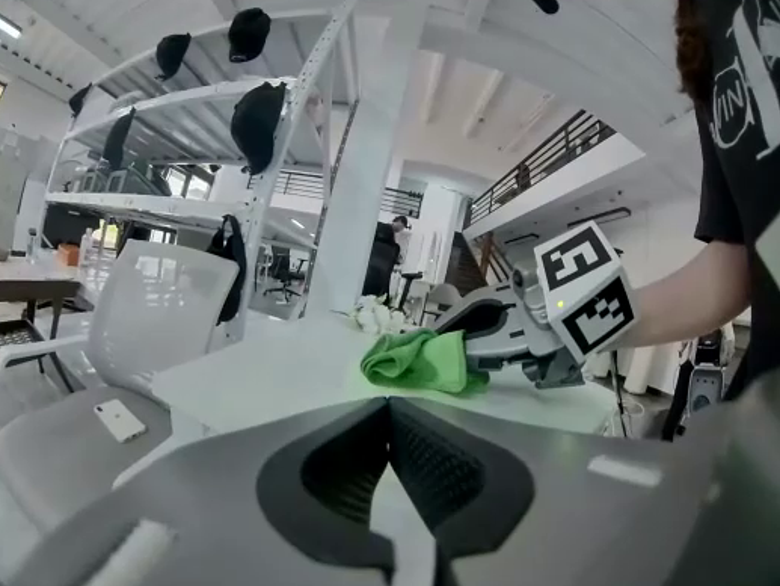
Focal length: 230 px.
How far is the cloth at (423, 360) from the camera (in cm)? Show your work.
Actual size ≈ 10.0 cm
Endpoints: (365, 355), (467, 364)
Apparent size = √((467 - 365)² + (364 - 355)²) = 102 px
Distance from the camera = focal length · actual size / apparent size = 230 · 10.0 / 102 = 22.5 cm
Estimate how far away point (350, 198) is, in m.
0.962
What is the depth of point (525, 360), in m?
0.191
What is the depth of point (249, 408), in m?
0.201
